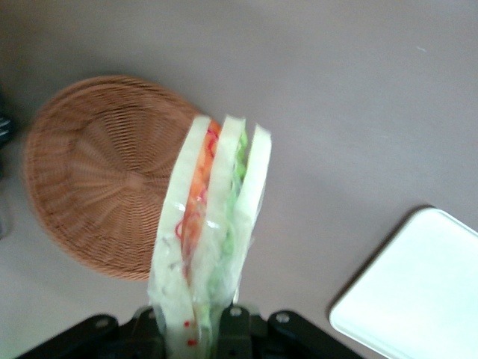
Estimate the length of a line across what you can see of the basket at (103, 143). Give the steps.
True size ≈ 27.0 cm
Edges: (72, 256), (127, 77)
Size in pixels = √((127 - 72)² + (256 - 77)²) = 187 px
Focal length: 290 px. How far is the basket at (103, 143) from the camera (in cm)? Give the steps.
Depth = focal length × true size / size in pixels = 290 × 27.0 / 187 = 41.9 cm
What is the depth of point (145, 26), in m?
0.398
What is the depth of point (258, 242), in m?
0.474
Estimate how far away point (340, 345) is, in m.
0.098
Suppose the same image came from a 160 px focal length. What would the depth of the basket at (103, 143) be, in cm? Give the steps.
Depth = focal length × true size / size in pixels = 160 × 27.0 / 187 = 23.1 cm
